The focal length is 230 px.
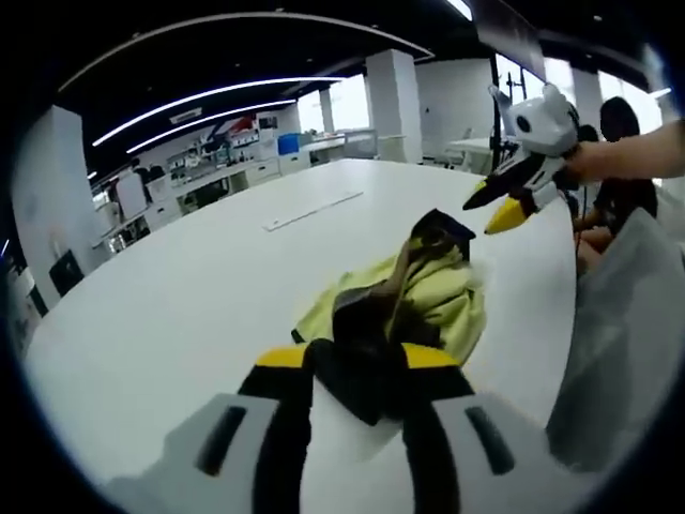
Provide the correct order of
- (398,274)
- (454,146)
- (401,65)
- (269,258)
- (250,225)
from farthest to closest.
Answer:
(401,65) → (454,146) → (250,225) → (269,258) → (398,274)

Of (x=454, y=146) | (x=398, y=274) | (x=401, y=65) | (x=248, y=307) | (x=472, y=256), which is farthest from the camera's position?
(x=401, y=65)

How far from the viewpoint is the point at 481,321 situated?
0.207 m

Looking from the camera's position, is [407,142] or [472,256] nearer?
[472,256]

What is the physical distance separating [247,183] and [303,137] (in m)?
3.091

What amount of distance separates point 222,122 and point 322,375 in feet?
24.852

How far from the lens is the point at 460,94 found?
12.183 feet

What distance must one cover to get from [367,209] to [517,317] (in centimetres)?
41.0

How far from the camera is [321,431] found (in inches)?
5.67

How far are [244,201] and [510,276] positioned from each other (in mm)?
849

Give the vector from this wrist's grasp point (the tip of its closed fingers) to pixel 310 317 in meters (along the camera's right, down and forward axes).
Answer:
(-0.045, 0.026, 0.124)

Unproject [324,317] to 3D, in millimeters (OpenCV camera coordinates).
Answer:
(-31, 76, 248)

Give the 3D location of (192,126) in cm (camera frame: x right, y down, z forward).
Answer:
(-474.9, -366.2, 467.1)

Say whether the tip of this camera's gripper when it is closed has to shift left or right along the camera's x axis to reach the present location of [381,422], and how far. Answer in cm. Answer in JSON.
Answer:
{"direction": "right", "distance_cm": 2.7}

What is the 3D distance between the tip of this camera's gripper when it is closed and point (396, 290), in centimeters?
6.9

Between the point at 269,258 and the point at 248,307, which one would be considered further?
the point at 269,258

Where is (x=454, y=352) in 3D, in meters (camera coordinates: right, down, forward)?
(0.093, 0.094, 0.176)

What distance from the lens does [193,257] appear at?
1.471 feet

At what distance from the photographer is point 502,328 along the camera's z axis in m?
0.203

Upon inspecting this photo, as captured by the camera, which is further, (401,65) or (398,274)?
(401,65)

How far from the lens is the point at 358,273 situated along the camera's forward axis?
0.248 m

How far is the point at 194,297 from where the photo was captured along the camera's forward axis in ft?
1.039

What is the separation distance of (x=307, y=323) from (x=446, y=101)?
5.623m

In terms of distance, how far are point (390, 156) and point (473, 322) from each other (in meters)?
4.308

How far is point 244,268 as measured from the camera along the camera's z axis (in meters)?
0.378

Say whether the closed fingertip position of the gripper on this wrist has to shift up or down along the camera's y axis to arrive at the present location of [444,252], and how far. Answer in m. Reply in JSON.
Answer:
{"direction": "up", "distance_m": 0.049}

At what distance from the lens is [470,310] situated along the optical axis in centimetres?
20.3
